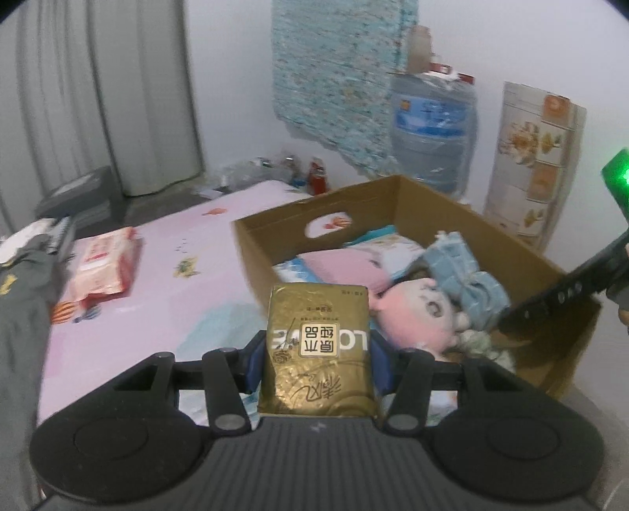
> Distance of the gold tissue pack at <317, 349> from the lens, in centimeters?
12.3 centimeters from the camera.
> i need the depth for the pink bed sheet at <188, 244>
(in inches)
The depth is 21.2 inches.
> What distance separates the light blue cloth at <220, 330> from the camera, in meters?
0.228 meters or so.
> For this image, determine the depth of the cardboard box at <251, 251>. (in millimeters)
Looks like 319 millimeters.
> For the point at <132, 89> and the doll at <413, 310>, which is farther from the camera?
Probably the point at <132, 89>.
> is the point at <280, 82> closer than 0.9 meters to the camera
nope
